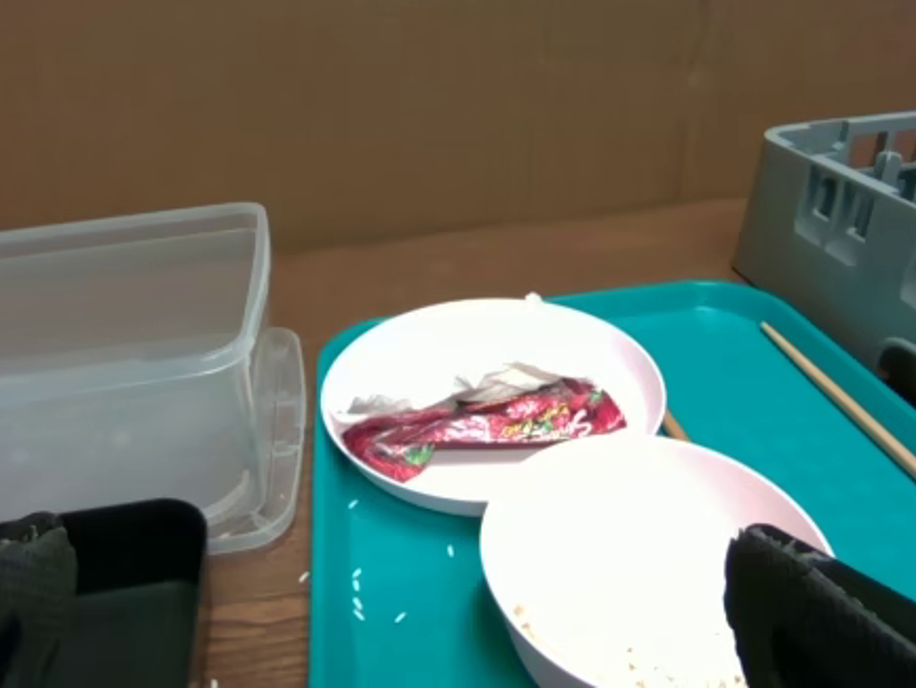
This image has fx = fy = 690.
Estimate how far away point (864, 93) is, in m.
0.615
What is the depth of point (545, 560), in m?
0.276
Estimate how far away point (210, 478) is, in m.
0.309
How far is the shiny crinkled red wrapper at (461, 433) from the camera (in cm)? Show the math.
True span ≈ 13.5 cm
Endpoints: (356, 455), (615, 403)
Span in pixels = √((615 - 356)² + (455 - 403)²) = 264 px
Depth = focal length · true span / span in pixels = 690 · 13.5 / 264 = 35.3 cm
